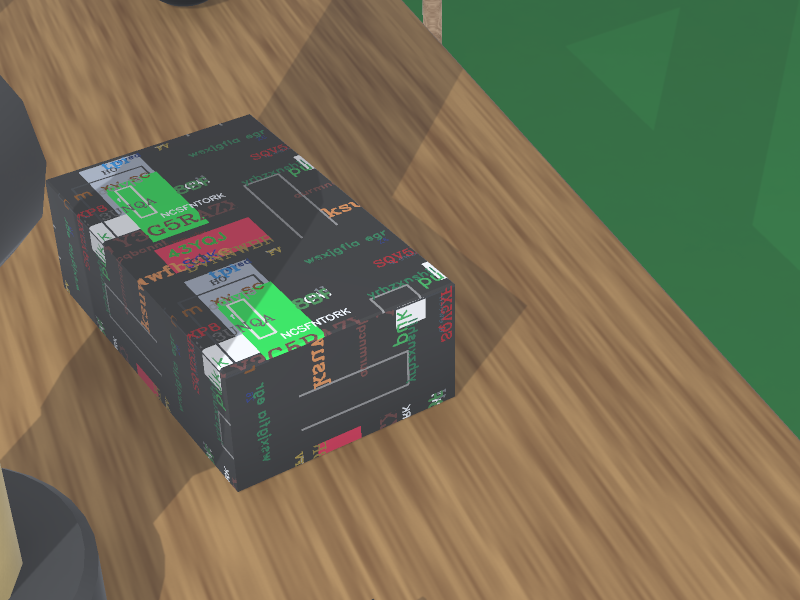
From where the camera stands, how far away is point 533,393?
634 mm

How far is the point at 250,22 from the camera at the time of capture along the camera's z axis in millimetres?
912

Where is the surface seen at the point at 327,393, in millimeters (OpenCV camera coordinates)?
(-27, 35, 590)

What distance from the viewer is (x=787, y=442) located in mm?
607

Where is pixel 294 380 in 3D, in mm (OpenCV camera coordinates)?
(-39, 29, 577)

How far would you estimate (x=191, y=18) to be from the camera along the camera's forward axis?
3.012 ft

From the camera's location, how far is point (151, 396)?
0.637m

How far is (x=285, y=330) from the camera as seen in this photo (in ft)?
1.893

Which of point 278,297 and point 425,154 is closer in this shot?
point 278,297

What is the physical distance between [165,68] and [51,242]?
174 millimetres

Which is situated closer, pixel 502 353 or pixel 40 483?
pixel 40 483

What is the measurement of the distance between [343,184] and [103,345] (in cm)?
15.9

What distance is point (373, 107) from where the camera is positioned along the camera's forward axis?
32.58 inches

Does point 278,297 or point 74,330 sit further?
point 74,330

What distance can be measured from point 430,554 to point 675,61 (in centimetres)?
185.2

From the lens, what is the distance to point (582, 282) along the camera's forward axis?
695mm

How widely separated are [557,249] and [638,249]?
1225 mm
